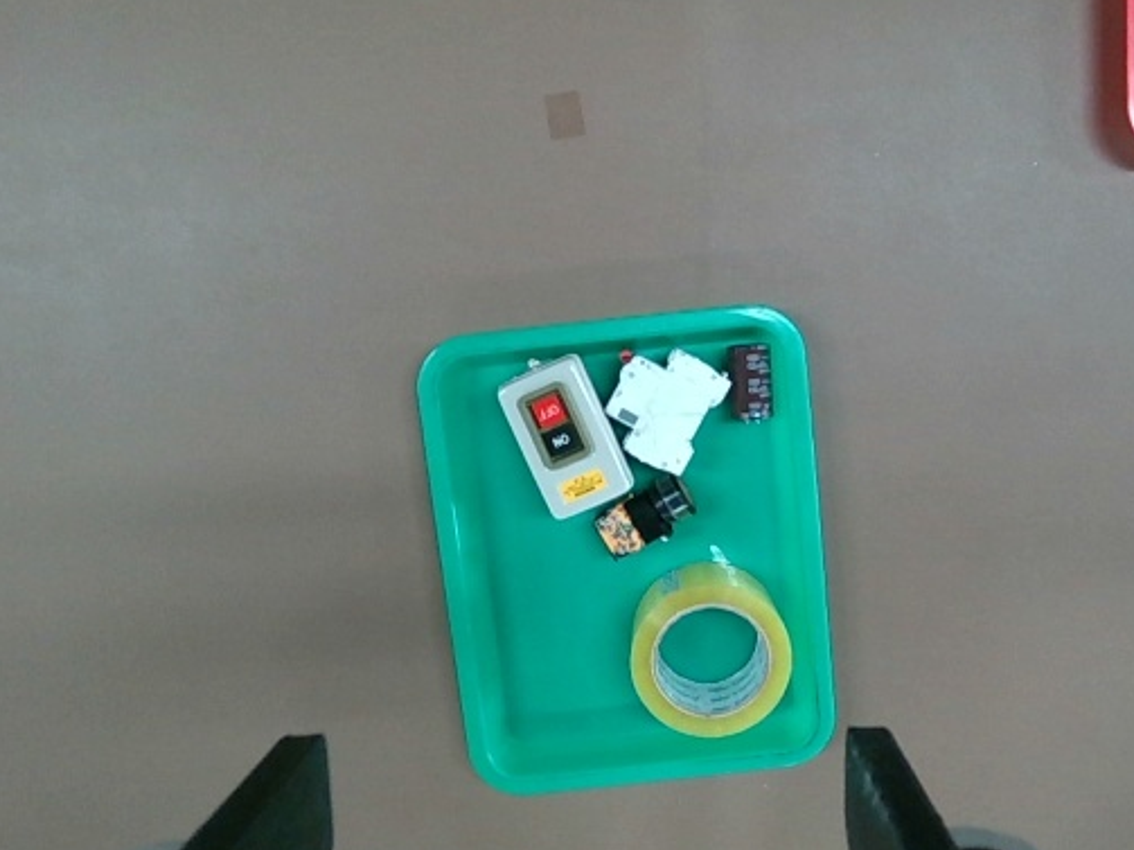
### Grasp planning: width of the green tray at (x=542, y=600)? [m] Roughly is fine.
0.27 m

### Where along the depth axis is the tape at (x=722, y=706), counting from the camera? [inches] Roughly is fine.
24 in

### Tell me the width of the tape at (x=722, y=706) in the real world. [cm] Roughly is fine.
11 cm

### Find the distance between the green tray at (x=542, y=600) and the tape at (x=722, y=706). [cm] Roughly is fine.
15 cm

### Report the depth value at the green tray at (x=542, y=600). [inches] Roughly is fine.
25 in

